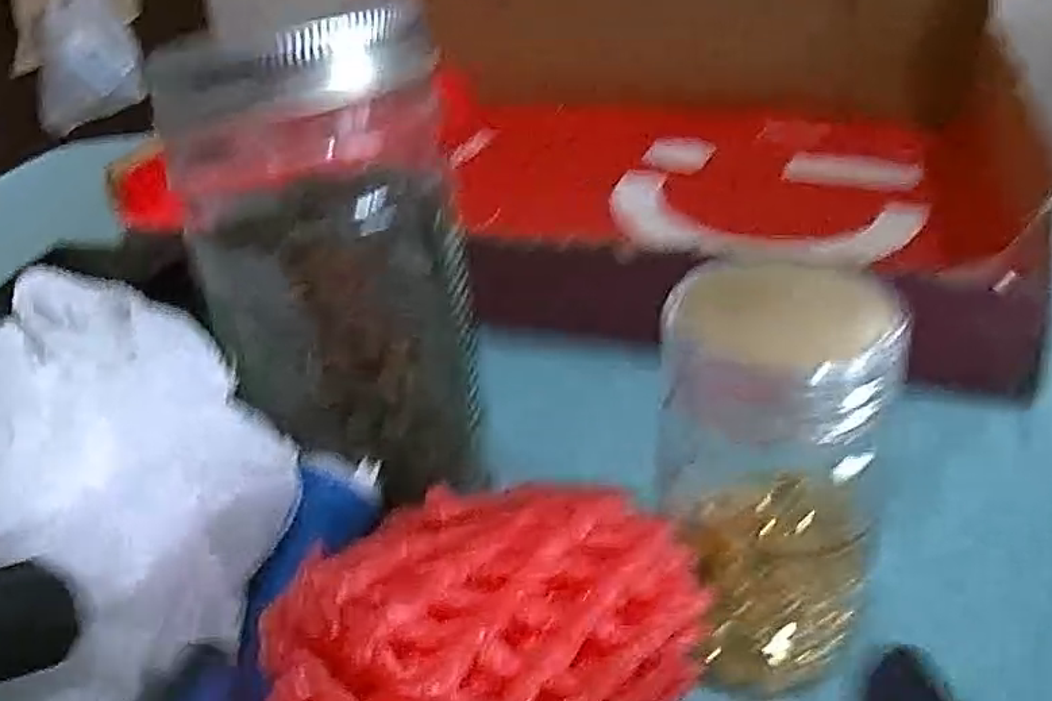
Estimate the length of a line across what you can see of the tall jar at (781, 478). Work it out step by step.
True span ≈ 4.1 cm
Edges: (658, 475), (884, 482)
Apparent span = √((884 − 658)² + (482 − 475)²) = 226 px
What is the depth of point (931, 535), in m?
0.20
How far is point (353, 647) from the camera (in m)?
0.11
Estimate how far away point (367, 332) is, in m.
0.16
